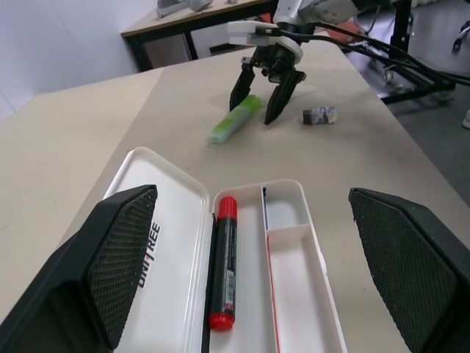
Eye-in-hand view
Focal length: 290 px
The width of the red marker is 1.5 centimetres.
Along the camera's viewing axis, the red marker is 18.7 centimetres out.
